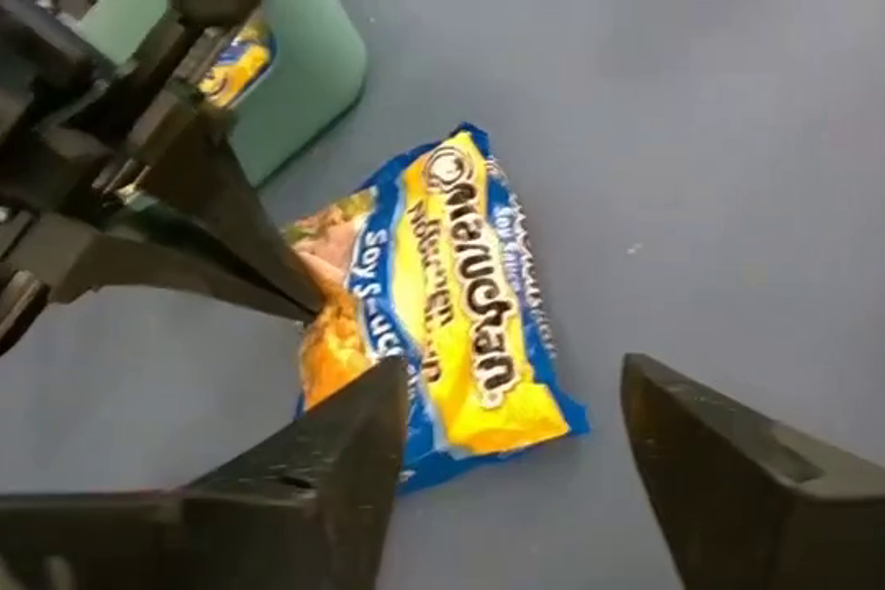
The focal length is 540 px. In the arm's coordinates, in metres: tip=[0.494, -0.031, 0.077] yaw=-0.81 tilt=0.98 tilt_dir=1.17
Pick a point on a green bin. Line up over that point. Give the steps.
Green bin: pixel (320, 74)
Where the gripper would land: (626, 449)
Gap right in the image ≈ -0.115 m
Gap up in the image ≈ 0.188 m
Image right, in the arm's axes = (cos(yaw), sin(yaw)) = (cos(-0.81), sin(-0.81)) = (0.689, -0.724)
Image up, in the arm's axes = (-sin(yaw), cos(yaw)) = (0.724, 0.689)
Move = gap right * image right + gap up * image up = -0.115 * (0.689, -0.724) + 0.188 * (0.724, 0.689) = (0.057, 0.213) m
New position = tip + move = (0.494, -0.031) + (0.057, 0.213) = (0.551, 0.182) m
Length of the move = sqrt(0.057^2 + 0.213^2) = 0.220 m
Already lined up (within 0.02 m)? 0.220 >= 0.02, so no
